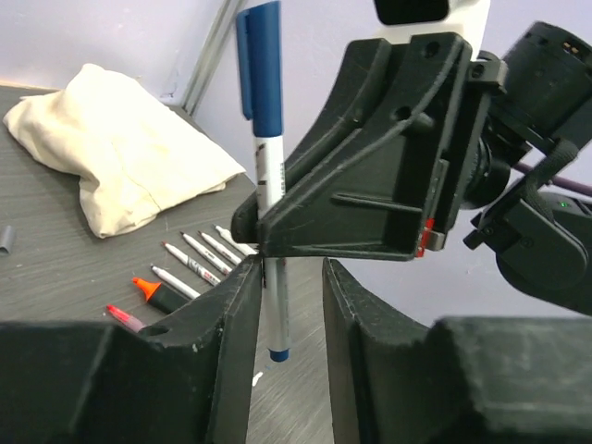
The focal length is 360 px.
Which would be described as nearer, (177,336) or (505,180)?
(177,336)

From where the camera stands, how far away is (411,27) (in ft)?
0.614

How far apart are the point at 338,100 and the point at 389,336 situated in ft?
0.430

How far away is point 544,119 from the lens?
0.665ft

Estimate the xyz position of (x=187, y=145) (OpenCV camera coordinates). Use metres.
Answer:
(-0.175, -0.124, 0.580)

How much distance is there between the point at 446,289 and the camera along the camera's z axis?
599mm

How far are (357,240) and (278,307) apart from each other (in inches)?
1.73

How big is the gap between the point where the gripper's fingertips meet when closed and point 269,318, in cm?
2.5

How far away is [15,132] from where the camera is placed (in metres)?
0.448

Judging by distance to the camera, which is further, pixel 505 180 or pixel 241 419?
pixel 505 180

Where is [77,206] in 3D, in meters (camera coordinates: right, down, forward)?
(-0.263, -0.020, 0.431)

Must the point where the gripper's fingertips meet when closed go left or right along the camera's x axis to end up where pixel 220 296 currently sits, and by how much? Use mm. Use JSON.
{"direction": "left", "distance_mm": 18}

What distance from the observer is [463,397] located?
37 millimetres

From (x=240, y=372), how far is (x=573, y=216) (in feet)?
0.679

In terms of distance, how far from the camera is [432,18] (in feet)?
0.594

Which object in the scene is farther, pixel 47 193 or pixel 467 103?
pixel 47 193

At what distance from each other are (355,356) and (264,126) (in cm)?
7.9

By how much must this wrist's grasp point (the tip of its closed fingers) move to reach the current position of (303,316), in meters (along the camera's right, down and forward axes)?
(0.013, 0.111, 0.349)

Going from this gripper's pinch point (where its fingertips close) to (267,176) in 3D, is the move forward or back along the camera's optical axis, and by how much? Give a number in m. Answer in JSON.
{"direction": "back", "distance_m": 0.020}

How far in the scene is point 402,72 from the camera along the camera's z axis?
0.158 metres

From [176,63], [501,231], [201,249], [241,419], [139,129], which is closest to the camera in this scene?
[241,419]

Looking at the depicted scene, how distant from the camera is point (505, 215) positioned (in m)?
0.211

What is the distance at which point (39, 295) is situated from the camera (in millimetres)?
331

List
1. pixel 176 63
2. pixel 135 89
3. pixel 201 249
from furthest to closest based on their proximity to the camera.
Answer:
pixel 176 63 → pixel 135 89 → pixel 201 249

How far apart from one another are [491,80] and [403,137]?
0.147 feet

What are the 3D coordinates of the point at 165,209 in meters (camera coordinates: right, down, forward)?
(-0.185, -0.020, 0.511)

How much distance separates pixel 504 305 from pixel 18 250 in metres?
0.638
